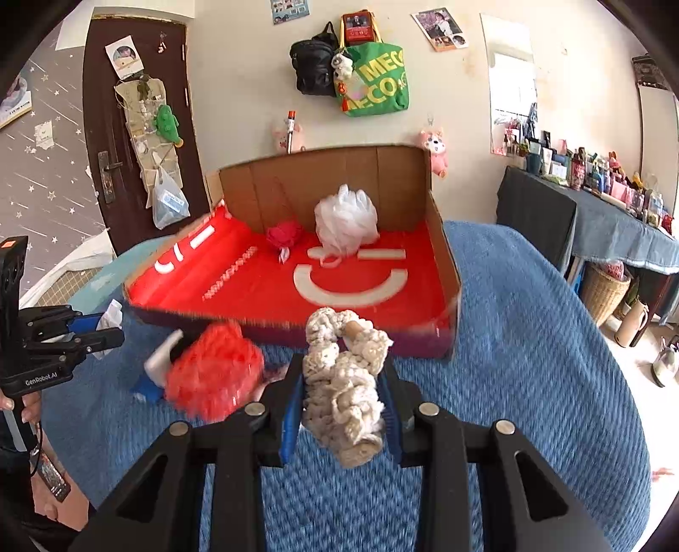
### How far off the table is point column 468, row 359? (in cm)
0.0 cm

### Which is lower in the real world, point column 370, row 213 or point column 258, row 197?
point column 370, row 213

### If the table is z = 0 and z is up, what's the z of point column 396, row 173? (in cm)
9.9 cm

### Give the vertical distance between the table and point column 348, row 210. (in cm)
5.9 cm

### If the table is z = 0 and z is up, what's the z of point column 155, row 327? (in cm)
0.0 cm

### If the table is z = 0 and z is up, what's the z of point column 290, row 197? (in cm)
6.8 cm

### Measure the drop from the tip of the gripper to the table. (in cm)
5.9 cm

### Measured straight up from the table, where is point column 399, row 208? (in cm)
4.5 cm

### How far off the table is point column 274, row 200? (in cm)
6.6 cm

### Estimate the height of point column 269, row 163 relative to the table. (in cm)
13.2 cm

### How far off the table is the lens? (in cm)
16.3 cm

